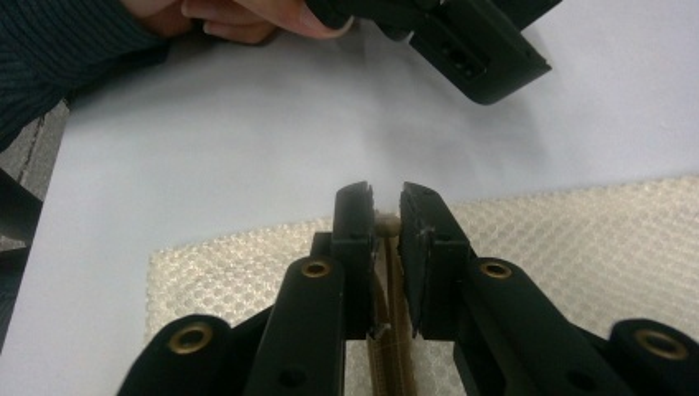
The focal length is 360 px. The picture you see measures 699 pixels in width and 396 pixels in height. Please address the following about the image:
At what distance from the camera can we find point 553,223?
124mm

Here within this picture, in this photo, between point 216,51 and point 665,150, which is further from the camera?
point 216,51

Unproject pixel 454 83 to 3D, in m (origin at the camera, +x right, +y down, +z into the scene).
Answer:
(0.035, -0.038, 0.116)

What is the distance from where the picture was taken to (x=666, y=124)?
142 millimetres

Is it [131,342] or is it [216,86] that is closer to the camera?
[131,342]

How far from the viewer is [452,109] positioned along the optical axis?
6.02 inches

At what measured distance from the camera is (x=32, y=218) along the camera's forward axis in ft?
1.12

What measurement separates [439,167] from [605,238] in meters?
0.06

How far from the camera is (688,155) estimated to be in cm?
13.5

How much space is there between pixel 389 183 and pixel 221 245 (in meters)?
0.07

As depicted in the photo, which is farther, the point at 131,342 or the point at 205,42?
the point at 205,42

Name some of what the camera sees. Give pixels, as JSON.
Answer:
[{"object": "zipper strip", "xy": [388, 329]}, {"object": "mesh bag", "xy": [577, 230]}]

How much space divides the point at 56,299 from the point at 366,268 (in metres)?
0.13

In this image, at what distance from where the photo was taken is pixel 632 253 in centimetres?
11.6

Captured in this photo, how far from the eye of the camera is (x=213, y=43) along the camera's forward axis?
0.18 meters

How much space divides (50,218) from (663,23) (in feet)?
0.93

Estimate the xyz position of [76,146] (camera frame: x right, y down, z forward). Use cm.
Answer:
(-12.1, -2.4, 15.9)

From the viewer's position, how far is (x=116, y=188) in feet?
0.48
